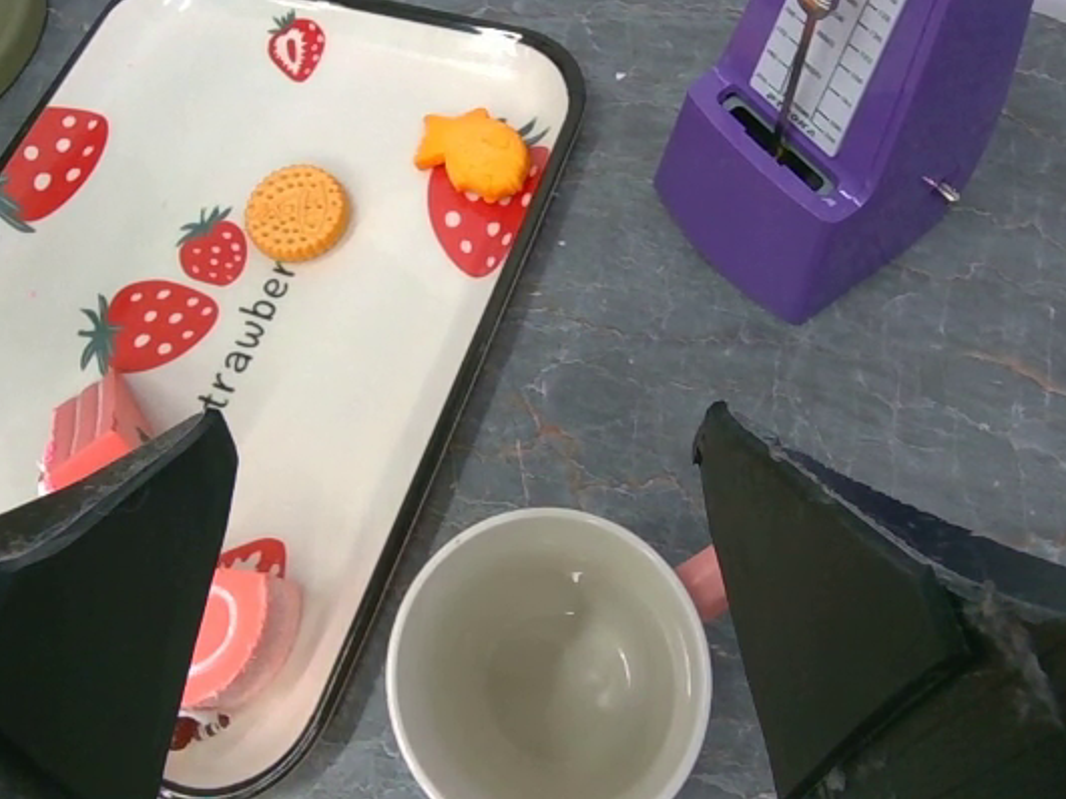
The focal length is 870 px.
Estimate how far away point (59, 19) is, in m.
0.485
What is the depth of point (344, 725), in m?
0.312
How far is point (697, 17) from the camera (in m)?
0.429
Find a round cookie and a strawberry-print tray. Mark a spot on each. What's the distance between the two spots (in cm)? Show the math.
Round cookie: pixel (298, 203), depth ≈ 39.6 cm
Strawberry-print tray: pixel (243, 73), depth ≈ 44.5 cm
Difference in the image plane ≈ 8.4 cm
Depth difference = 44.5 - 39.6 = 4.9 cm
Distance = sqrt(difference in the image plane^2 + depth difference^2) = sqrt(8.4^2 + 4.9^2) = 9.7 cm
